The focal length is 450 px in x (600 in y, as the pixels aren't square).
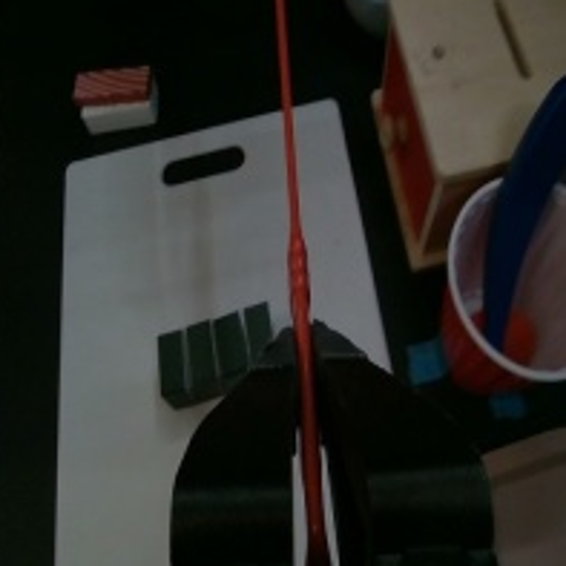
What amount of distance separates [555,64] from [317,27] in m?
0.257

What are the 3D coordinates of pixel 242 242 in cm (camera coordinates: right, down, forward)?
(-3.7, -2.7, 41.1)

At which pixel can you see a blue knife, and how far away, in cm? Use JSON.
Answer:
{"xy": [530, 202], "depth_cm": 27.4}

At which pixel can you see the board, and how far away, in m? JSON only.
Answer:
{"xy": [145, 277], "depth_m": 0.409}

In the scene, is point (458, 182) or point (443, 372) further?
point (443, 372)

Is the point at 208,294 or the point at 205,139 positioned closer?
the point at 208,294

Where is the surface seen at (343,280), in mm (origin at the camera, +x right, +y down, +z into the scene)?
(52, -2, 391)

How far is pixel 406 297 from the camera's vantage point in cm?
38.3

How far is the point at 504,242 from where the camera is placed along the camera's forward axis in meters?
0.288

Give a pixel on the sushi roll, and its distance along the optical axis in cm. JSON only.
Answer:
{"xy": [225, 357], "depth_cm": 33.3}

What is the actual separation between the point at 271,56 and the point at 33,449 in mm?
364

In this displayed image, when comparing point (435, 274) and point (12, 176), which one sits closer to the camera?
point (435, 274)

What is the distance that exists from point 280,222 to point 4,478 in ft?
0.920

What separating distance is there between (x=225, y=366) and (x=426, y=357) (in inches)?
6.39

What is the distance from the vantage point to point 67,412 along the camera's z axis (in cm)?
37.3

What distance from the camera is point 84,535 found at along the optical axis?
0.339 metres

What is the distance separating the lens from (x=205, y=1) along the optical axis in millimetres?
521

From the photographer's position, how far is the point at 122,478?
1.151 ft

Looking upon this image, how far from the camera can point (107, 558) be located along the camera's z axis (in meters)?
0.332

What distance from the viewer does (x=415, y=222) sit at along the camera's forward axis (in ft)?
1.216
